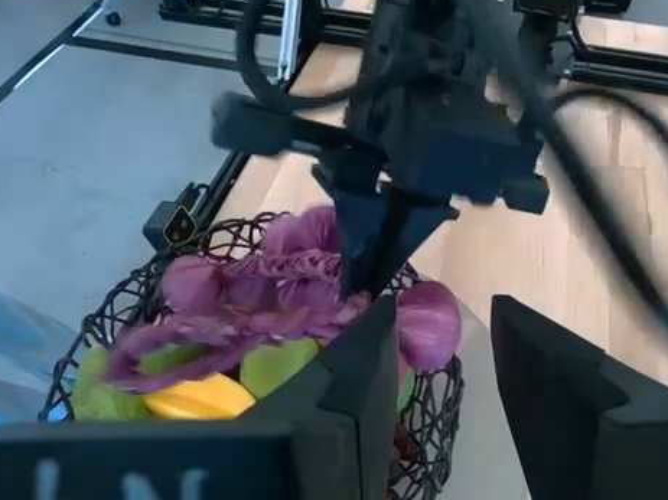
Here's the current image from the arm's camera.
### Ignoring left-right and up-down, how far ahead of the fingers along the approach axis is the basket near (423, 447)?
0.197 m ahead.

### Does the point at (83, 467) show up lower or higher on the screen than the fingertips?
In the shot, the point at (83, 467) appears lower than the fingertips.

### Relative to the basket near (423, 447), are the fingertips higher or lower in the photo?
In the photo, the fingertips appear higher than the basket near (423, 447).

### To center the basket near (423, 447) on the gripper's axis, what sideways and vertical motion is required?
You'd move 0.005 m right and 0.234 m down.

